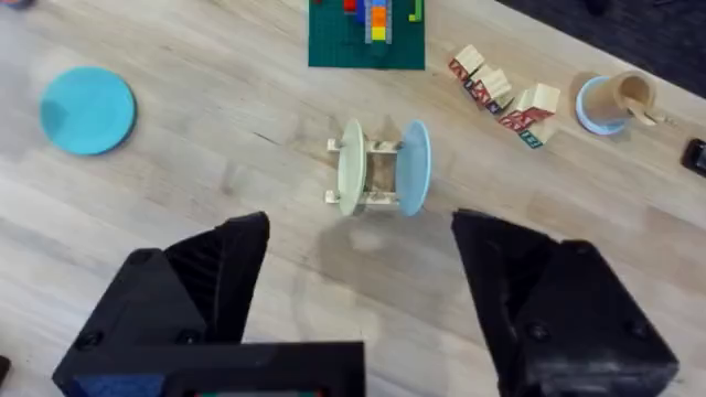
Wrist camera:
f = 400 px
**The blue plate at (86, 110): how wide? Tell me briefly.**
The width of the blue plate at (86, 110) is 0.116 m.

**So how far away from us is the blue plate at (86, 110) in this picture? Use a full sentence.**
Judging by eye, the blue plate at (86, 110) is 0.516 m from the camera.

